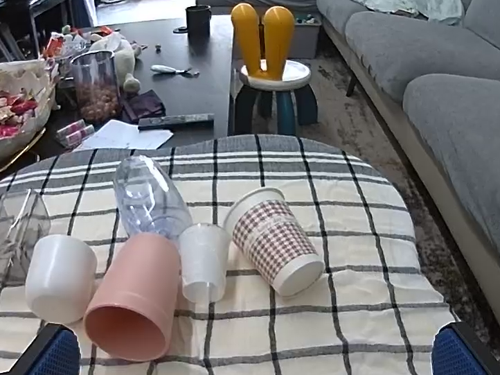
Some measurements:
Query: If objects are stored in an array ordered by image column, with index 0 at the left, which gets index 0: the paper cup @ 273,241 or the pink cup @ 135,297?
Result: the pink cup
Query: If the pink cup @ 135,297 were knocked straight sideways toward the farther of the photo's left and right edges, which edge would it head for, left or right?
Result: right
